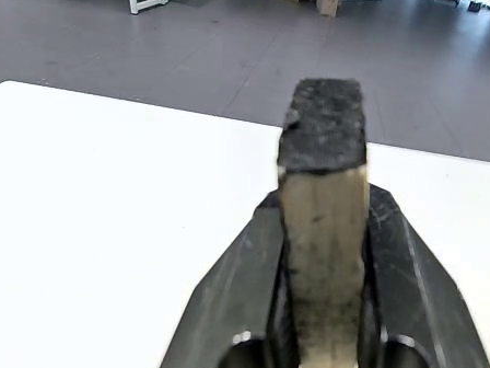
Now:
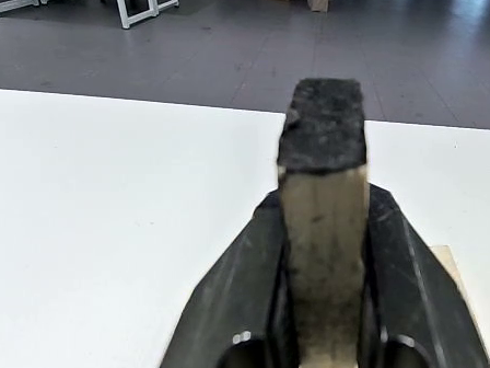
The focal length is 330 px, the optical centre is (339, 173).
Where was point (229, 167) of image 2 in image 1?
[249, 177]
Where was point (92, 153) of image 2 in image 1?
[127, 155]
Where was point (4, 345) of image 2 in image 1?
[63, 323]
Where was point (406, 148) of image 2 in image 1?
[405, 173]
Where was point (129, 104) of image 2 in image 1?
[158, 109]
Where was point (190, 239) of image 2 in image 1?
[217, 242]
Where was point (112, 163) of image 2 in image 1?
[146, 166]
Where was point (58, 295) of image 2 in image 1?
[107, 282]
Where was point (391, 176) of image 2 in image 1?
hidden
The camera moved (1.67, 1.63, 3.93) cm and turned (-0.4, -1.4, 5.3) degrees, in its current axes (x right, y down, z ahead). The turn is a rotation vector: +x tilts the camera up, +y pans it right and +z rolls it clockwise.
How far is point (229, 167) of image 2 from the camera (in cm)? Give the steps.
Same point in image 1: (249, 177)
Lens distortion: small
Corrected for the turn = (249, 177) rotated by (0.4, 1.4, -5.3) degrees = (258, 183)
Shift in x = 258 - 229 = 29 px
Pixels from centre = 258 - 339 = -81 px
Depth = (focal length · move right - pixels from centre · move ahead) / shift = (330 · 1.67 - (-81) · 3.93) / 29 = (551.1 - (-318.33)) / 29 = 869.43 / 29 = 30.0 cm
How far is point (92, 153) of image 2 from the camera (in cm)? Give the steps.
Same point in image 1: (127, 155)
Lens distortion: small
Corrected for the turn = (127, 155) rotated by (0.4, 1.4, -5.3) degrees = (137, 172)
Shift in x = 137 - 92 = 45 px
Pixels from centre = 137 - 339 = -202 px
Depth = (focal length · move right - pixels from centre · move ahead) / shift = (330 · 1.67 - (-202) · 3.93) / 45 = (551.1 - (-793.86)) / 45 = 1344.96 / 45 = 29.9 cm
